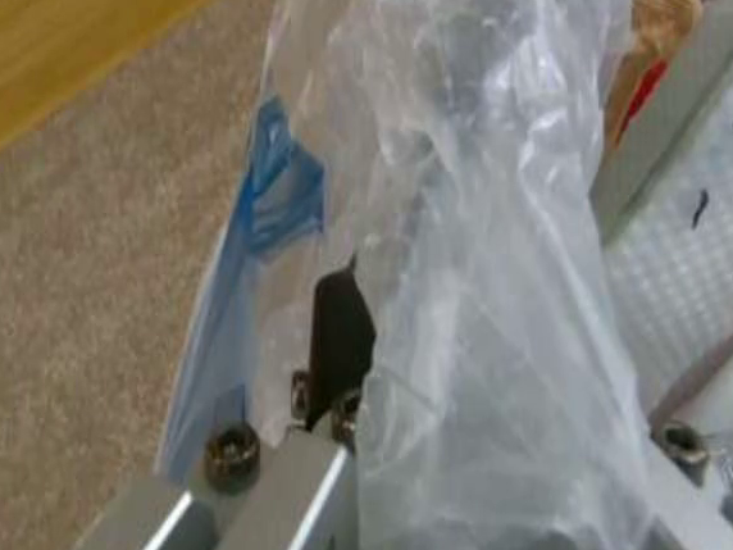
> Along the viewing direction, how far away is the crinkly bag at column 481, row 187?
0.090 metres.
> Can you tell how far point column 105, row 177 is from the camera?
Around 0.460 metres.
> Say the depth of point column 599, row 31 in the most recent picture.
About 0.107 metres from the camera.
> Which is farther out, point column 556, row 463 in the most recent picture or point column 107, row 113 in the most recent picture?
It's point column 107, row 113 in the most recent picture.
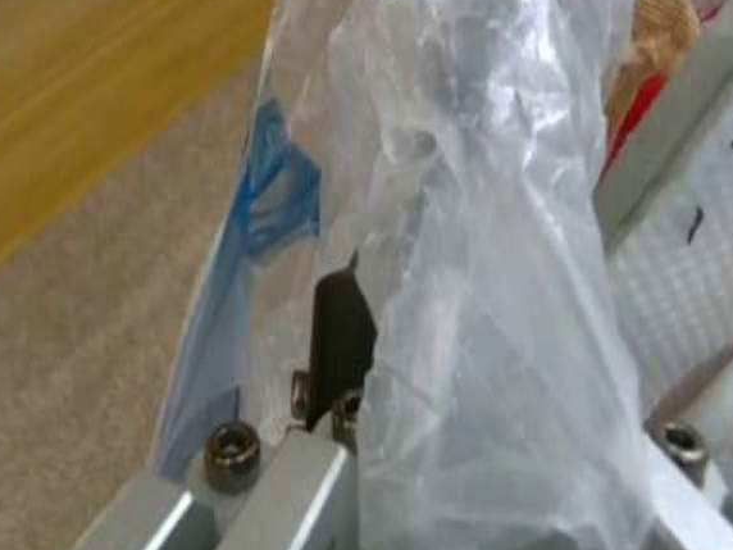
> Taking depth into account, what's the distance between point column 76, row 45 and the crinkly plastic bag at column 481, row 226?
Looks like 0.527 metres.
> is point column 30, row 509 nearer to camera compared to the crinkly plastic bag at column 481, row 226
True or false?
False.
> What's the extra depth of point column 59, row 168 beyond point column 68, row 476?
Point column 59, row 168 is 0.099 metres farther back.
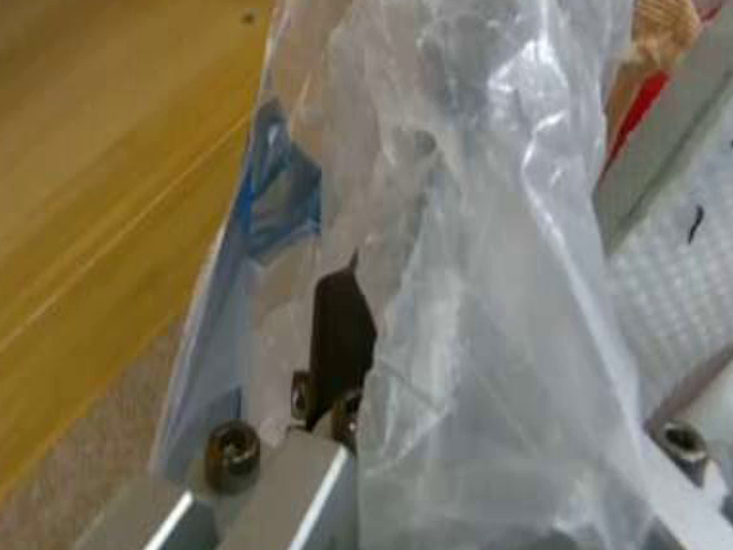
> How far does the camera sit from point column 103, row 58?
The depth is 0.493 metres.
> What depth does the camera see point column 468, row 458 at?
It's about 0.085 metres away.
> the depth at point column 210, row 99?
Looks like 0.467 metres.
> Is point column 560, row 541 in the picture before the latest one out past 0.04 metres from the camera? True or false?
True.
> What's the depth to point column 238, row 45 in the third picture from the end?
Somewhere near 0.517 metres.
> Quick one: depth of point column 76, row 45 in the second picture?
0.524 metres, roughly.
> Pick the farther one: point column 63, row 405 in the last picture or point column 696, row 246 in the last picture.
Point column 63, row 405 in the last picture is further.
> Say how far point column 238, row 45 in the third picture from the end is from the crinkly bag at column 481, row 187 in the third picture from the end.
approx 0.464 metres
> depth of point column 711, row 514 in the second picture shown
0.081 metres, roughly.
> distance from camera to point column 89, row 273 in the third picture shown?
Looks like 0.401 metres.
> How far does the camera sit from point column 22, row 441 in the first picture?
It's roughly 0.377 metres from the lens.
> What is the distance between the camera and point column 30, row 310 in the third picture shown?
Roughly 0.384 metres from the viewpoint.
